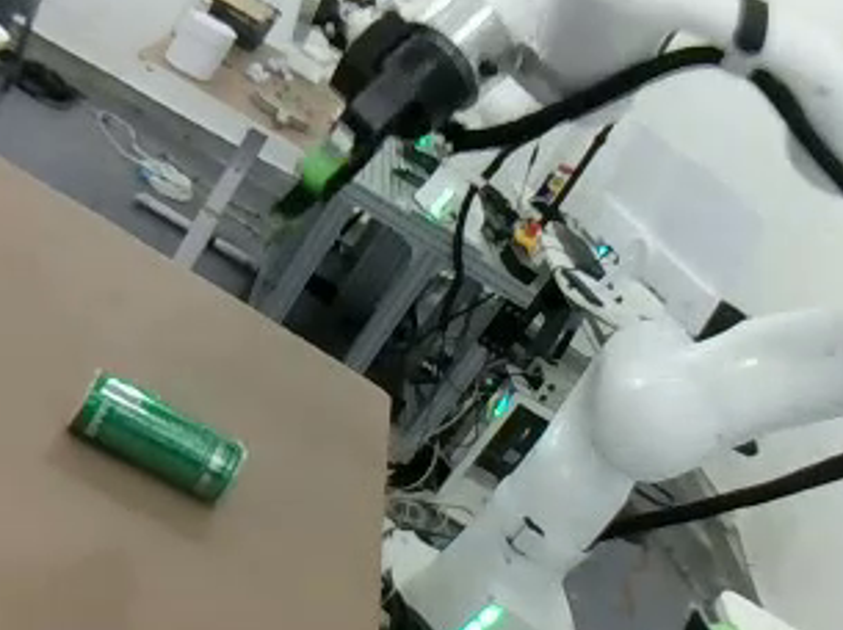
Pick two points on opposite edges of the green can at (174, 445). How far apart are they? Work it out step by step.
Real size ≈ 13.0 cm
Edge pixels: (83, 398), (235, 477)
Size in pixels = √((235 - 83)² + (477 - 398)²) = 171 px
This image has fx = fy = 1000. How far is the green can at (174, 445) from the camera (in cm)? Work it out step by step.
Depth = focal length · real size / size in pixels = 1000 · 13.0 / 171 = 76.0 cm
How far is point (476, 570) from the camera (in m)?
0.99
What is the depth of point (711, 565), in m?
3.53
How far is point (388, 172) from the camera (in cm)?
248.2
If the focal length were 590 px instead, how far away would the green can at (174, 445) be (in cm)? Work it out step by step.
Depth = focal length · real size / size in pixels = 590 · 13.0 / 171 = 44.9 cm
